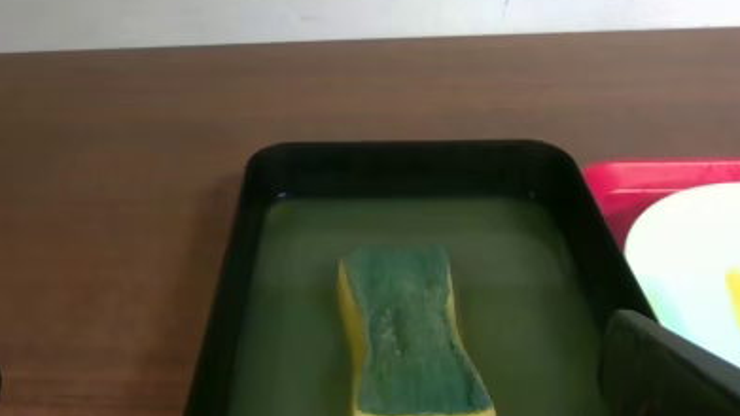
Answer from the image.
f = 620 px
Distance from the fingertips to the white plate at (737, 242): 336 millimeters.
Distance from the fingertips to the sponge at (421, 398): 166 millimeters.
